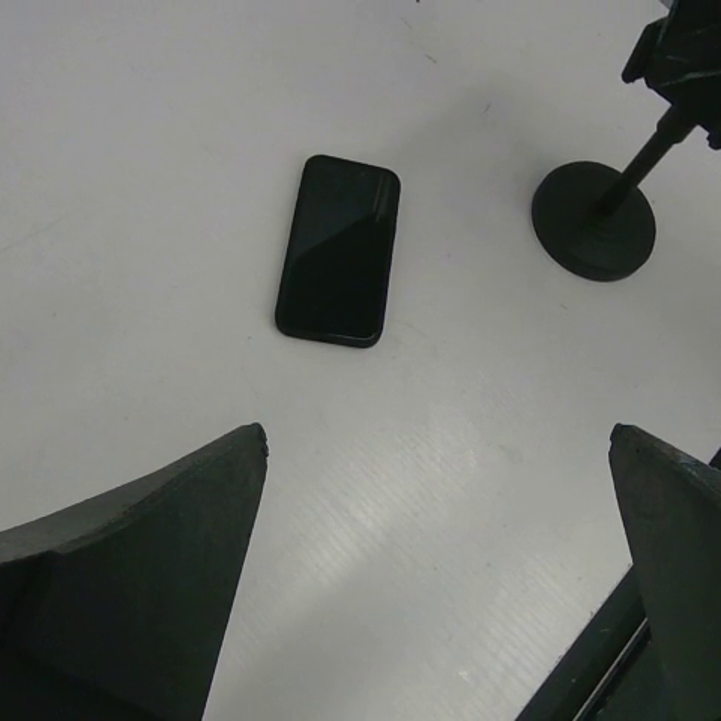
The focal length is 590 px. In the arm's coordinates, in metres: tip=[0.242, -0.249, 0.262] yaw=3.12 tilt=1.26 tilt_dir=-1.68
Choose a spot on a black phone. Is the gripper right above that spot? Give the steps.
Black phone: pixel (335, 284)
Spot straight below the gripper: (341, 531)
Error right in the image ~ -0.016 m
Error up in the image ~ 0.168 m
Image right, in the arm's axes = (cos(yaw), sin(yaw)) = (cos(3.12), sin(3.12)) = (-1.000, 0.022)
Image up, in the arm's axes = (-sin(yaw), cos(yaw)) = (-0.022, -1.000)
Move = error right * image right + error up * image up = -0.016 * (-1.000, 0.022) + 0.168 * (-0.022, -1.000) = (0.012, -0.168) m
Target = tip + move = (0.242, -0.249) + (0.012, -0.168) = (0.254, -0.417) m
Distance to move = sqrt(0.012**2 + (-0.168)**2) = 0.168 m
Lined up (within 0.02 m)? 0.168 >= 0.02, so no
